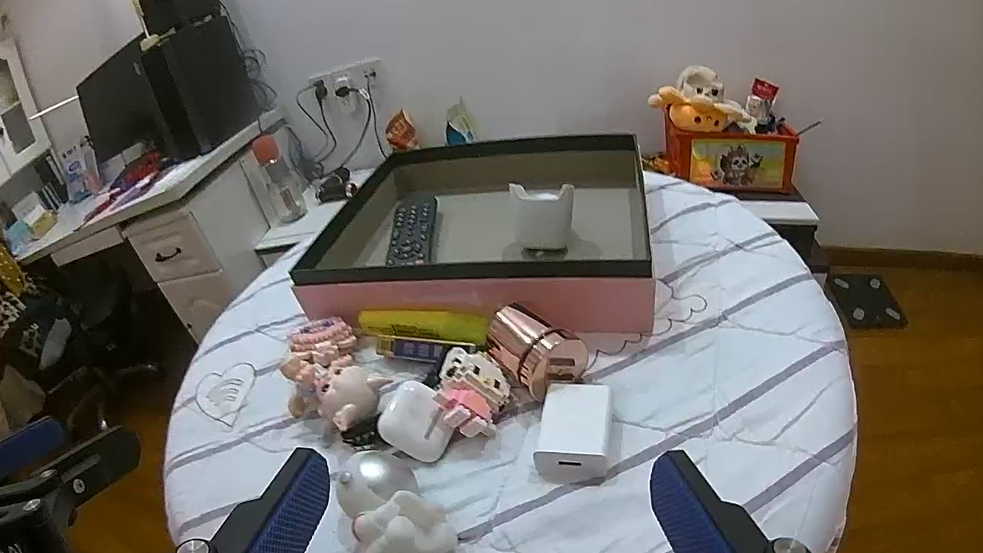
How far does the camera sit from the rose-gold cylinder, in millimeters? 271 millimeters
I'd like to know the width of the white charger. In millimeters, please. 38 millimeters
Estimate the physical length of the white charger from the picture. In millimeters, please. 57 millimeters
